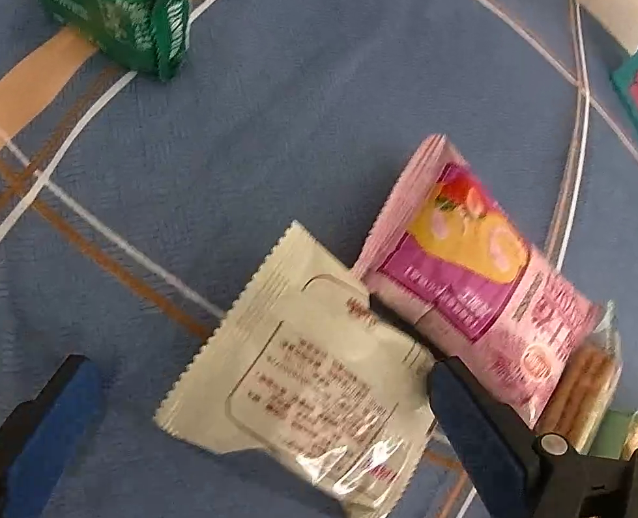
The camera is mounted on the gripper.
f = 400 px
The spot at pixel (76, 114) and the spot at pixel (362, 126): how much farther off is the second one? No need to be exact.
roughly 3 cm
is the spot at pixel (176, 66) behind the spot at pixel (353, 377) depth-wise
True or false?
true
The spot at pixel (554, 202) is how far from the camera? No need to be exact.
roughly 18 cm
